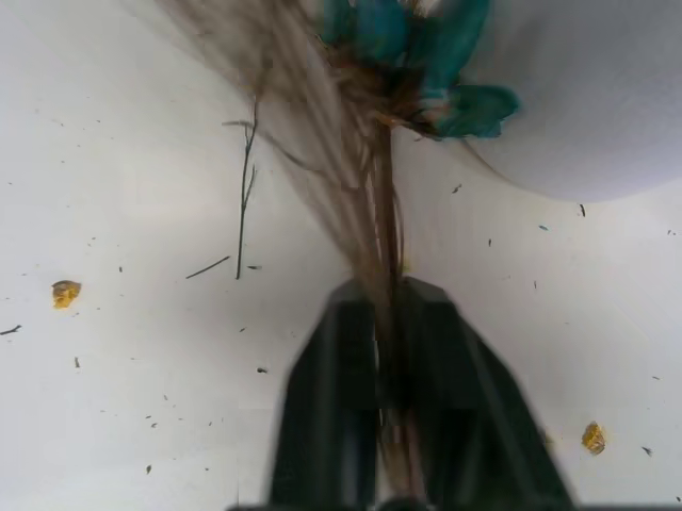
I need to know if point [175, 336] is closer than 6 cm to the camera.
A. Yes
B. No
B.
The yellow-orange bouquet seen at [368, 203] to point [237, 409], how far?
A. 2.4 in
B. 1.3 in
A.
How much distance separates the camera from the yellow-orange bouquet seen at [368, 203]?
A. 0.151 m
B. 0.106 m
B.
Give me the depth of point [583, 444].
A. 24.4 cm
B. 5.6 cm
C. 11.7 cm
C.
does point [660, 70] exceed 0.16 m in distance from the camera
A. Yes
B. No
B.
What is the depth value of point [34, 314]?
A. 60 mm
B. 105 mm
B.
